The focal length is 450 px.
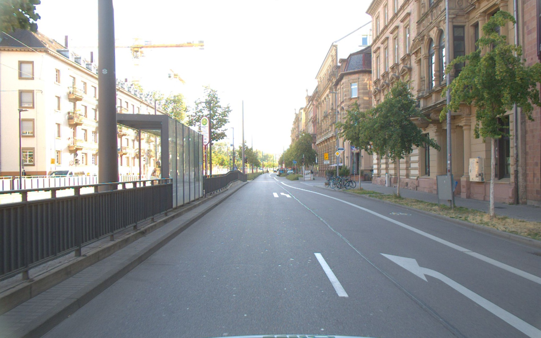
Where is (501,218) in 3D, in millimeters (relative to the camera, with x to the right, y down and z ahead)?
(6808, 1506, 13658)

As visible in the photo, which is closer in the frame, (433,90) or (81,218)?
(81,218)

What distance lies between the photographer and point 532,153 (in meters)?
17.3

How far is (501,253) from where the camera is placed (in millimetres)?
9051

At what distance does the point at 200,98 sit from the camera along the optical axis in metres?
25.9

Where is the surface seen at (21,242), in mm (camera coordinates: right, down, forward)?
(-2737, 787, 4912)

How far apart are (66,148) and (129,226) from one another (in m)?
54.6

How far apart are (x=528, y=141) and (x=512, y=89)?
571cm

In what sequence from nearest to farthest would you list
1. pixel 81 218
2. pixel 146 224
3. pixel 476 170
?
pixel 81 218 → pixel 146 224 → pixel 476 170

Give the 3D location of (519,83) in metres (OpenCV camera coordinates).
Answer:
(6.84, -2.21, 12.70)

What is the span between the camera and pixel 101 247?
7256mm

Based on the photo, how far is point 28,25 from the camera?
5.50m

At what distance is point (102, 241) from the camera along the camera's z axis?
7840 millimetres

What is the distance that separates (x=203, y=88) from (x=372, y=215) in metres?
13.7

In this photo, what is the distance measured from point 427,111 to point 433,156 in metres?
3.50

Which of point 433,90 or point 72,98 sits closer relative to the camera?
point 433,90

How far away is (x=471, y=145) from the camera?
2201 cm

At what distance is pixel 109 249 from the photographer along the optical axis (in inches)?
287

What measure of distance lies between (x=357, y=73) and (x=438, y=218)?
146 ft

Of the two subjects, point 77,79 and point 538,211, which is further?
point 77,79

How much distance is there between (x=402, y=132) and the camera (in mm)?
22650

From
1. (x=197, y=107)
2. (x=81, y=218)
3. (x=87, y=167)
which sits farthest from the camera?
(x=87, y=167)

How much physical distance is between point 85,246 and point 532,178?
654 inches
